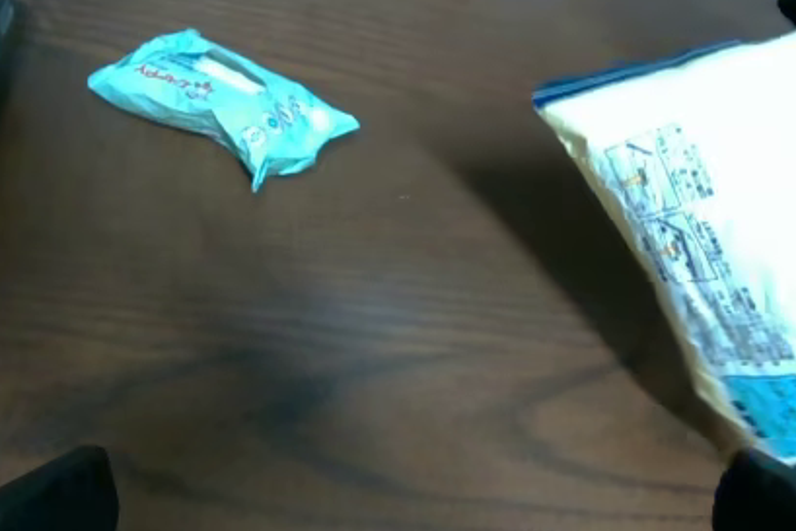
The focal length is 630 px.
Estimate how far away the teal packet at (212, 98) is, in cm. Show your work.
Physical size ≈ 11.3 cm
Edges: (135, 51), (315, 160)
Size in pixels = √((315 − 135)² + (160 − 51)²) = 210 px
Depth = focal length × physical size / size in pixels = 630 × 11.3 / 210 = 33.9 cm
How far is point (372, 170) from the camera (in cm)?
37.0
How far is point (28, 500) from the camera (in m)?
0.08
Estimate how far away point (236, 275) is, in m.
0.31
